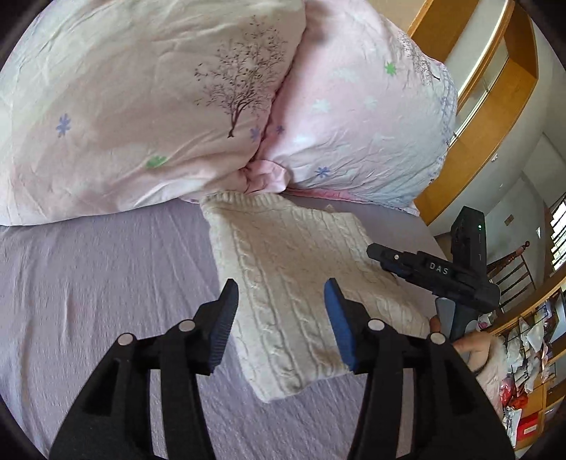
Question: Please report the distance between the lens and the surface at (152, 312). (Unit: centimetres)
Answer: That's 17.3cm.

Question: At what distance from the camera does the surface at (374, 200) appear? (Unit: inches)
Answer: The surface at (374, 200) sits about 18.0in away.

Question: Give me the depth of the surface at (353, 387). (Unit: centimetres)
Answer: Around 19.6cm.

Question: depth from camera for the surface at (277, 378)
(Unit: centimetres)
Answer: Approximately 13.0cm.

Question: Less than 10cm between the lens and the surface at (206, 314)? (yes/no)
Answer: yes

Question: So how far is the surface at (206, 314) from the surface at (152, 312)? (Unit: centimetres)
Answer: 13.6cm

